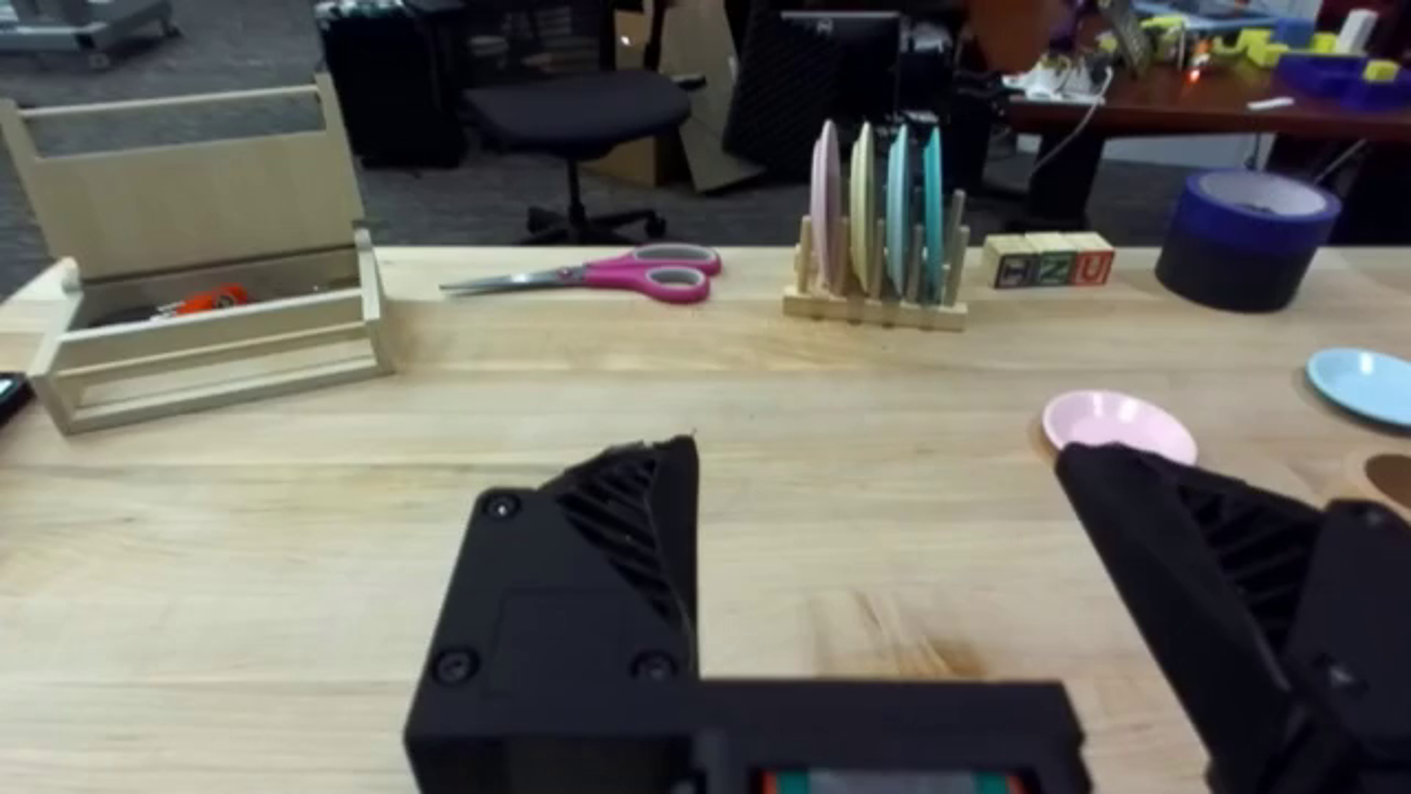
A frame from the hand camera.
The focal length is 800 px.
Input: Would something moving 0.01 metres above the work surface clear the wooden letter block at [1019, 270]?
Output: No
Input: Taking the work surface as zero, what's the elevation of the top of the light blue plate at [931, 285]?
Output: Its top is 0.122 metres up.
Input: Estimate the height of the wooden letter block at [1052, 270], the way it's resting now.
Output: It's 0.021 metres tall.
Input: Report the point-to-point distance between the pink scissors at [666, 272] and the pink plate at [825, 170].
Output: It's about 0.147 metres.
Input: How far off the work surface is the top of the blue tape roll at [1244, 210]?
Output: It reaches 0.074 metres.
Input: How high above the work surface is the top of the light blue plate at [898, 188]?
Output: It reaches 0.122 metres.
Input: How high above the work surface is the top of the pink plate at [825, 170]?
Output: It reaches 0.119 metres.
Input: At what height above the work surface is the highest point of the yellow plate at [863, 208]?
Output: Its top is 0.118 metres up.
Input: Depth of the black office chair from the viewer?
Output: Roughly 2.063 metres from the viewpoint.
